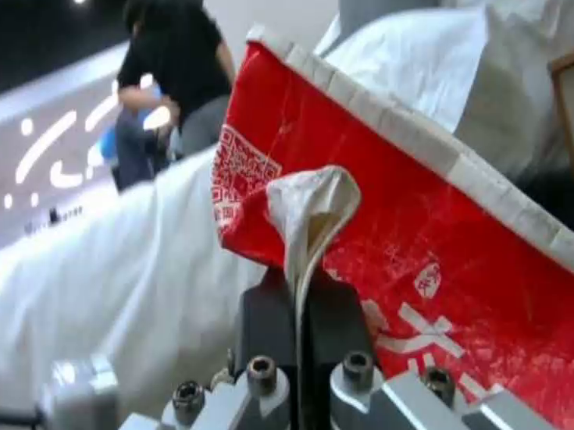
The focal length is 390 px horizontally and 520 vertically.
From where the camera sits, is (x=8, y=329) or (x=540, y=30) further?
(x=540, y=30)

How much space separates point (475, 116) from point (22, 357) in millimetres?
703

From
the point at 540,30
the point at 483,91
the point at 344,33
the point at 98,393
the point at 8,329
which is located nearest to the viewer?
the point at 98,393

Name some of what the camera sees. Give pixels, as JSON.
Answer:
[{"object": "wrapper", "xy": [437, 247]}]

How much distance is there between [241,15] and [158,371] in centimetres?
186.6

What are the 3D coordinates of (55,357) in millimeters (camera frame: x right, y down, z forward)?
(-291, 134, 460)

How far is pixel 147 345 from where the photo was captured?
0.49 m

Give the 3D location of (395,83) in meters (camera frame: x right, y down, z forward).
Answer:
(0.172, -0.157, 0.634)

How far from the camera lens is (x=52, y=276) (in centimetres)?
48.9

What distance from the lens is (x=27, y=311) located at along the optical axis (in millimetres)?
470

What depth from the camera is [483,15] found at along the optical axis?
1.760 ft

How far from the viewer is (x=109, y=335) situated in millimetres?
483

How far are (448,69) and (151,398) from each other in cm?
53.3

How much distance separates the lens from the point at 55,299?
0.48 metres

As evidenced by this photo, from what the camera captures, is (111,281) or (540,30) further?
(540,30)

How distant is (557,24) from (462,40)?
391 mm

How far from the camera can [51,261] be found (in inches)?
19.48

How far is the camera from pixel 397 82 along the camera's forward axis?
63.1cm
